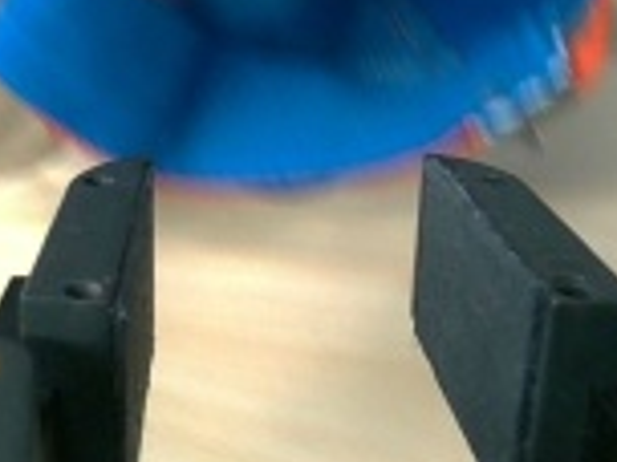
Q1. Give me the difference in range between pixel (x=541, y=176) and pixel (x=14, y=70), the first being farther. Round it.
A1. 11 cm.

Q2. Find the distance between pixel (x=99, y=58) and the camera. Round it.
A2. That's 17 cm.

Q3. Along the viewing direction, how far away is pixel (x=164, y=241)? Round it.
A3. Maybe 35 cm.

